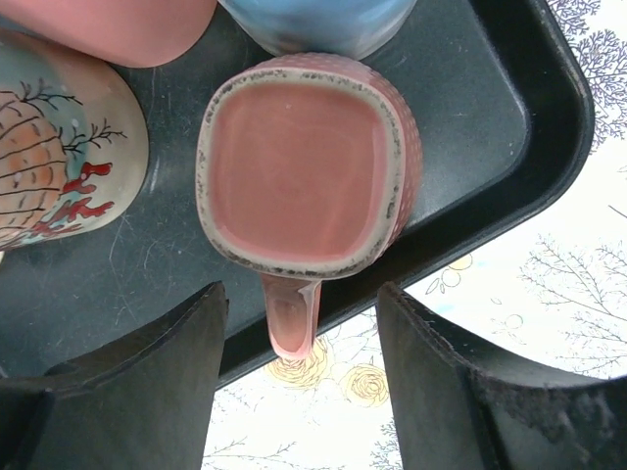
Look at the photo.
Prompt: Looking at the image, does the black tray near x=479, y=64 sit to the right of the end effector? True or false?
Response: true

Prompt: How far is the black tray near x=479, y=64 beyond where the jaws currently end, along the gripper axis? Use a full sentence.
Response: To be level with the black tray near x=479, y=64, the gripper must still advance 0.096 m.

Prompt: Find: distance between gripper tips and the salmon mug near x=309, y=166. Use a full sentence.
Response: Measured at the fingertips, my distance to the salmon mug near x=309, y=166 is 0.060 m.

